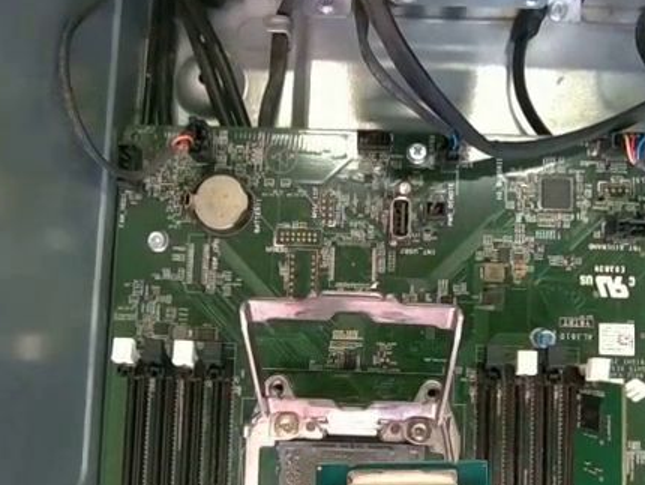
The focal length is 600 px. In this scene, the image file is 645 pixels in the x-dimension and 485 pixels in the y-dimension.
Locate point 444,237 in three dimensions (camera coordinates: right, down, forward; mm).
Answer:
(45, -2, 216)

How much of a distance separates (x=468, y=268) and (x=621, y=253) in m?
0.06

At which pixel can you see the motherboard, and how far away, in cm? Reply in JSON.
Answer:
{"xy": [566, 263], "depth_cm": 21.1}

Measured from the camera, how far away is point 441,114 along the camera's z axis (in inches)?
7.36

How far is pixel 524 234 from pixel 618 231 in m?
0.03

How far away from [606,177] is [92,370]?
0.651 ft

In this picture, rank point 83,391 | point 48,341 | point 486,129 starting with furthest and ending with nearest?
point 486,129, point 83,391, point 48,341

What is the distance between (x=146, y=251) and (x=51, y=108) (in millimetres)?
59

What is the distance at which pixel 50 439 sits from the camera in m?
0.19

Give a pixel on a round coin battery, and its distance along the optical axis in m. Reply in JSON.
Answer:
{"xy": [219, 198], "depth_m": 0.220}

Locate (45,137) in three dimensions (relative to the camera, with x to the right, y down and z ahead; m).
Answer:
(-0.083, -0.031, 0.187)

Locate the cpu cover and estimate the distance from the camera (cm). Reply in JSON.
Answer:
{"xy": [353, 310], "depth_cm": 21.5}

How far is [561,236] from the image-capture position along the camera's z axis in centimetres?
21.3

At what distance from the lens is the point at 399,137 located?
224 mm

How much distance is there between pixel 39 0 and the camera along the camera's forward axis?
7.24 inches

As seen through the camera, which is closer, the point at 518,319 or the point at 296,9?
the point at 518,319

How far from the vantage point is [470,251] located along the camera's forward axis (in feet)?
0.70

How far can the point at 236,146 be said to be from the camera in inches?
8.99

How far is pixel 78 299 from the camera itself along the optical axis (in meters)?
0.20

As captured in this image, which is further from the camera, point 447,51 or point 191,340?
point 447,51
